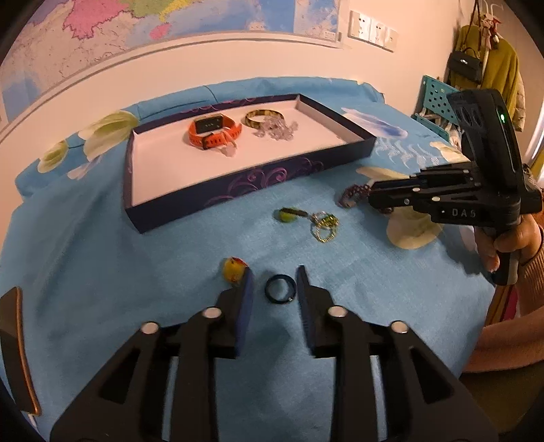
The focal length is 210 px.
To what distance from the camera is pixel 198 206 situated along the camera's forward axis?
17.5 cm

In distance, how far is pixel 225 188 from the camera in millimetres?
178

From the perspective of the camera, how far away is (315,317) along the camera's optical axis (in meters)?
0.076

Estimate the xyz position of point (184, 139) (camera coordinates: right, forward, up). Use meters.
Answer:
(-0.126, 0.261, 0.112)

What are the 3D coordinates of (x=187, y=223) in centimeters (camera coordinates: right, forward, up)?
(-7.5, 17.1, -0.4)

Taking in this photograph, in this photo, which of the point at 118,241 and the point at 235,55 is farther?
the point at 235,55

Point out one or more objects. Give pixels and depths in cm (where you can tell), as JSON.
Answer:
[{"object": "dark ring", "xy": [280, 288]}, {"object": "blue flowered tablecloth", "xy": [101, 258], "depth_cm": 13.7}]

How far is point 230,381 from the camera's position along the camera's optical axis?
9.6cm

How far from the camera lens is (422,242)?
171mm

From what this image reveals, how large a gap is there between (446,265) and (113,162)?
42.7 cm

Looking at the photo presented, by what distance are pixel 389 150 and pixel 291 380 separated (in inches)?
13.04

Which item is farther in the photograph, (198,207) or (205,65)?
(205,65)

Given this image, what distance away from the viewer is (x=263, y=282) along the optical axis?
143mm

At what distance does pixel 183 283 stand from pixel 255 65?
42.6 centimetres

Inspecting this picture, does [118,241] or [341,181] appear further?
[341,181]

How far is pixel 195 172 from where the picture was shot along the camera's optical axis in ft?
0.702

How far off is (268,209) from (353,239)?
0.261 feet

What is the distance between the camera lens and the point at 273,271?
0.487 ft
